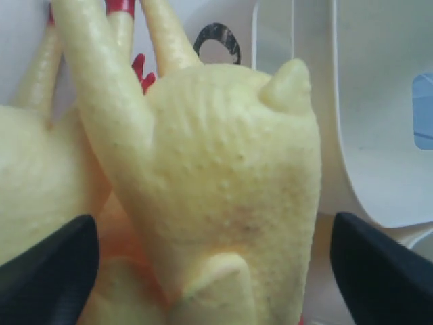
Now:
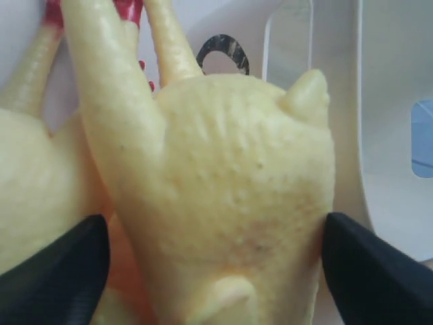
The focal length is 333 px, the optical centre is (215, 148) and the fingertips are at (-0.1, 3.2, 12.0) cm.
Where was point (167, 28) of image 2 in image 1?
[161, 16]
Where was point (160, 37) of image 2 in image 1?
[154, 26]
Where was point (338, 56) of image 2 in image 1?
[317, 40]
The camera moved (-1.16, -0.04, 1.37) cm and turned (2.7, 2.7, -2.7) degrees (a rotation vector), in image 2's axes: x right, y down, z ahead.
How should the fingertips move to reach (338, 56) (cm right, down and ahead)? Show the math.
Same point in image 1: (317, 40)
Lens distortion: small
Without the rotation = (317, 40) rotated by (-2.7, -2.7, 2.7) degrees = (303, 63)
Disparity in x = 303 - 338 = -35 px
Pixels from centre = 303 - 215 = 88 px
Depth = (focal length * move right - pixels from centre * move ahead) / disparity = (333 * (-1.16) - 88 * 1.37) / (-35) = (-386.28 - 120.56) / (-35) = -506.84 / (-35) = 14.5 cm
Right of the camera = (x - centre x) * depth / focal length = (338 - 215) * 14.5 / 333 = 5.4 cm
Down from the camera = (y - centre y) * depth / focal length = (56 - 148) * 14.5 / 333 = -4.0 cm
From the fingertips = (right, down, depth) - fingertips = (5.4, -4.0, 14.5) - (-0.1, 3.2, 12.0) = (5.5, -7.2, 2.5) cm
Between the fingers? no
